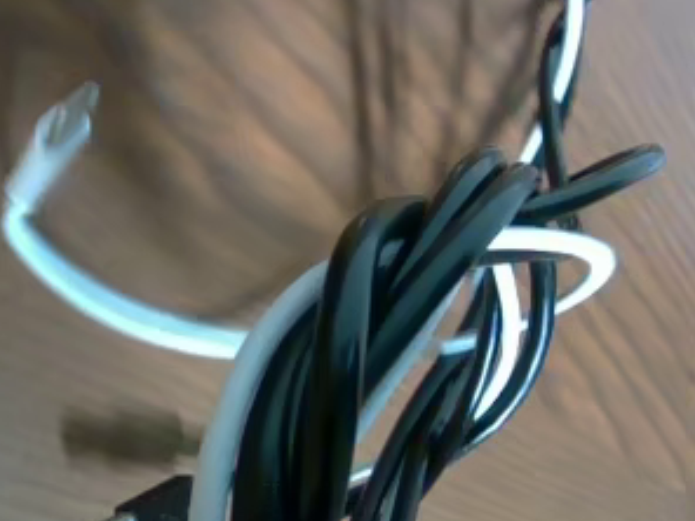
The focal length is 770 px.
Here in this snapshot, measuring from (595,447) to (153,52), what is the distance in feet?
0.91

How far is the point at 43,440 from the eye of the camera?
0.527 feet

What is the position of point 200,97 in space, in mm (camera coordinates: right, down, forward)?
(-33, -36, 170)

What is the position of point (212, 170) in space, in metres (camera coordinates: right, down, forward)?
(-0.032, -0.021, 0.176)

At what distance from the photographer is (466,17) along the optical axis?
0.739 feet

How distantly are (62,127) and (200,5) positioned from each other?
0.135 feet

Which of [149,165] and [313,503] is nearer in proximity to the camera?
[313,503]

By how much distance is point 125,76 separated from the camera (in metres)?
0.16

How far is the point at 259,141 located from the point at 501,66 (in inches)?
3.67

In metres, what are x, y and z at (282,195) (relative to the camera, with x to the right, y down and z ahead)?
(-0.017, -0.016, 0.193)

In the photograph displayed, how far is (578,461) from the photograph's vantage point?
346 mm

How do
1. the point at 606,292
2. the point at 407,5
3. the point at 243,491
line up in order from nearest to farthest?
the point at 243,491
the point at 407,5
the point at 606,292

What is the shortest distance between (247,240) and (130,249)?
3.3 cm

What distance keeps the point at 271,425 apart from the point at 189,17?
11.3cm

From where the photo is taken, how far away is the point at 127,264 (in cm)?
16.6

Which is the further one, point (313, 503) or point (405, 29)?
point (405, 29)

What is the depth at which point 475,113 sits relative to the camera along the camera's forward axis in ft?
0.78

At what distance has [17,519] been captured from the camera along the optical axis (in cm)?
16.0

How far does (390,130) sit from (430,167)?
21mm

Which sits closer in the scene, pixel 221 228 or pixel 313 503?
pixel 313 503

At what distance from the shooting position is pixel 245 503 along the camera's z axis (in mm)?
74

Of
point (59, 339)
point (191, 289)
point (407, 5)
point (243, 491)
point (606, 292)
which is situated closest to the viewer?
point (243, 491)

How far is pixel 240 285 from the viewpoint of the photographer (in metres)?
0.19
